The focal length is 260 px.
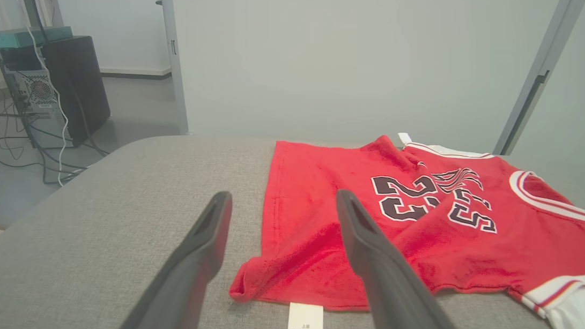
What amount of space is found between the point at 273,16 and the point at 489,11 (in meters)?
0.511

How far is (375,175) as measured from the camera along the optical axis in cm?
37.6

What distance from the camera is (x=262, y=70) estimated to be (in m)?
0.679

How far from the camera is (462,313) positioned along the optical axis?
210 mm

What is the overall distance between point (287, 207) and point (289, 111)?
0.479m

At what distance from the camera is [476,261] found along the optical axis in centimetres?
23.5

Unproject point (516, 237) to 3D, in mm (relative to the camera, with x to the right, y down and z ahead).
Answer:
(235, 77, 275)

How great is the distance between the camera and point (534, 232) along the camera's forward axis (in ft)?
0.939

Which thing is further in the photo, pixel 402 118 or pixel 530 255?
pixel 402 118

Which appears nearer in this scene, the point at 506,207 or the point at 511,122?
the point at 506,207

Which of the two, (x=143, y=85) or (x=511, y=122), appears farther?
(x=143, y=85)

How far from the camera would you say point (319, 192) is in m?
0.334

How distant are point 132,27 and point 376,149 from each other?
215.9 cm

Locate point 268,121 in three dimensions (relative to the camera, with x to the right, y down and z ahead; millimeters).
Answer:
(-69, -124, 756)

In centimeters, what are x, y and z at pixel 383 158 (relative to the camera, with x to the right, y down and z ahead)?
(14.3, -1.0, 42.1)

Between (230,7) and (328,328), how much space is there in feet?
2.173

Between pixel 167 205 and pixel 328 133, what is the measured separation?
54.9cm

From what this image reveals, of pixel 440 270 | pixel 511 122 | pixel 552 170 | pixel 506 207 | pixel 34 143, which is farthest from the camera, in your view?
pixel 34 143

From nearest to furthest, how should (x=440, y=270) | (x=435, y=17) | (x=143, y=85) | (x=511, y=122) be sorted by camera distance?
1. (x=440, y=270)
2. (x=435, y=17)
3. (x=511, y=122)
4. (x=143, y=85)

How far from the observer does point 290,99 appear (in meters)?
0.721

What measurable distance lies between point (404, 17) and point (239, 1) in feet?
1.270

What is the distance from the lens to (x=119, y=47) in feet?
6.326

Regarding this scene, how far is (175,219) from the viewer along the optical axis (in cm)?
28.4
